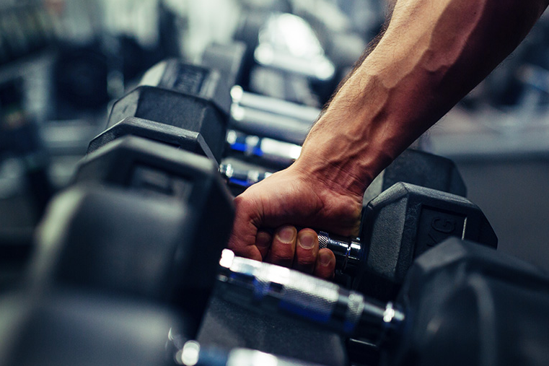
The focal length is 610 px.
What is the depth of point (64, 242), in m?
0.321
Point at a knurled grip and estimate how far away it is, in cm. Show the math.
Pixel: (304, 298)
Edge pixels: (220, 271), (397, 326)
Apparent size = √((397 - 220)² + (326 - 271)²) = 185 px
Physical size ≈ 12.7 cm
Distance from the camera = focal length × physical size / apparent size = 610 × 12.7 / 185 = 41.9 cm
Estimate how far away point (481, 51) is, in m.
0.583
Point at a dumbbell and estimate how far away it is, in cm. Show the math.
Pixel: (362, 258)
Edge pixels: (81, 161), (493, 245)
Apparent size = √((493 - 81)² + (245 - 161)²) = 420 px
Physical size ≈ 35.7 cm
Distance from the camera = focal length × physical size / apparent size = 610 × 35.7 / 420 = 51.9 cm
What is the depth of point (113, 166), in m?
0.381
